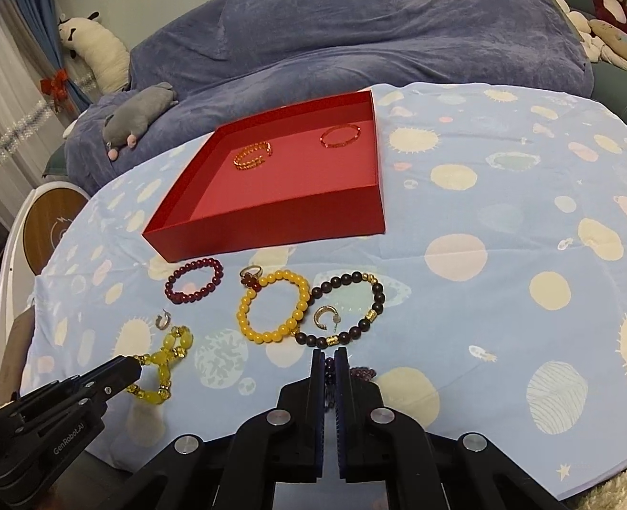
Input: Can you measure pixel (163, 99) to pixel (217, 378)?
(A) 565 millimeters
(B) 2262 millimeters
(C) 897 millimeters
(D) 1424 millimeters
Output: D
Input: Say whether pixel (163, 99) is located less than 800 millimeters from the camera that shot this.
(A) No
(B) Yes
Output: A
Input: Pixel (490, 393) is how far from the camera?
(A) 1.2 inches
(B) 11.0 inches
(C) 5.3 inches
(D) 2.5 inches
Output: C
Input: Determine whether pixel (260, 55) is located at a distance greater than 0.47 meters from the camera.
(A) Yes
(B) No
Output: A
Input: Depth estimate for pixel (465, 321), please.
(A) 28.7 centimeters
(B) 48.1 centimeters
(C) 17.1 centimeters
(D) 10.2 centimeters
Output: C
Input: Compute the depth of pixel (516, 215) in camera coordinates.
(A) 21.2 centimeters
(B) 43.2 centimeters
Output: A
